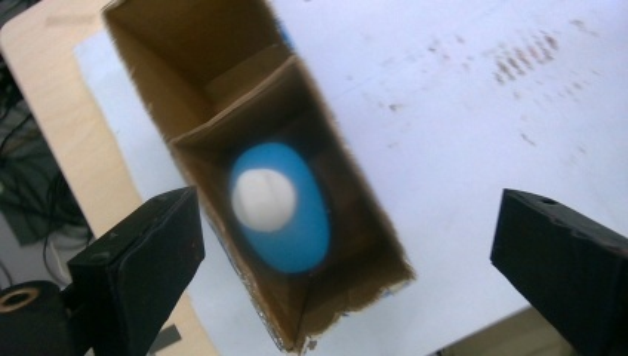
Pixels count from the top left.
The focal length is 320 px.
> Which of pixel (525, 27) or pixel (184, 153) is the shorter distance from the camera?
pixel (184, 153)
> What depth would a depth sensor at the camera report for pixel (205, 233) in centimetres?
around 37.2 cm
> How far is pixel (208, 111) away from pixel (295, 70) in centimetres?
around 16.0 cm
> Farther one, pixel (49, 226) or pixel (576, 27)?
pixel (49, 226)
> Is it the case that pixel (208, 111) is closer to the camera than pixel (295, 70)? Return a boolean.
false
